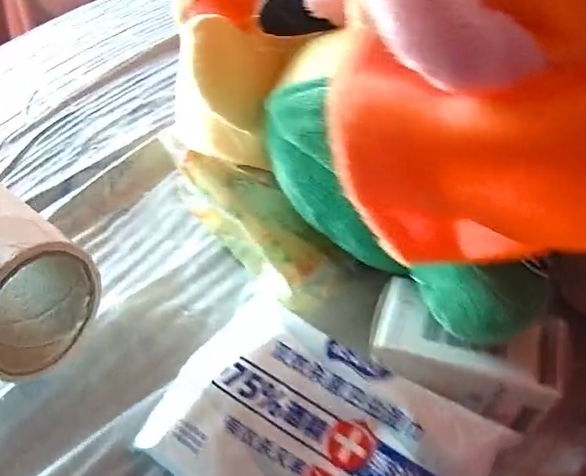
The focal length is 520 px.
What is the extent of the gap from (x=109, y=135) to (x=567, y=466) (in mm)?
290

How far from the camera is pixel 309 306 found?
0.195m

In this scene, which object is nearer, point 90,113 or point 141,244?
point 141,244

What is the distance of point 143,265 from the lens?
0.720 feet

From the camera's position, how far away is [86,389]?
17.9 centimetres

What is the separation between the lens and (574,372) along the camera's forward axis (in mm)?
172

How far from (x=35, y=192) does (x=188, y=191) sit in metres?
0.096

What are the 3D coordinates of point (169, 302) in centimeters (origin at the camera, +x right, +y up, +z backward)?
(-5.0, -2.5, -20.5)

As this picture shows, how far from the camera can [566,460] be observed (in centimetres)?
14.7

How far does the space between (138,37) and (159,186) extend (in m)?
0.216

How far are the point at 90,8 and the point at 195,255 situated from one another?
1.331 feet

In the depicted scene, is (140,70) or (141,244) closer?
(141,244)

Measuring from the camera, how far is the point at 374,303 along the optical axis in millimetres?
193

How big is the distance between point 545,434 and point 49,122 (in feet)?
1.103

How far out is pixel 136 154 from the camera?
278 millimetres

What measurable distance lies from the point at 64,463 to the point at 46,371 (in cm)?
3.5

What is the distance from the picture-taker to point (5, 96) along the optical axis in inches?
14.26

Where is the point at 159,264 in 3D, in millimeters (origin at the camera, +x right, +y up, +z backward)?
(-58, -10, -219)

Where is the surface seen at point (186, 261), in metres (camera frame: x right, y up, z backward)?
(-0.046, -0.009, -0.220)

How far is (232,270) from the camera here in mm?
214
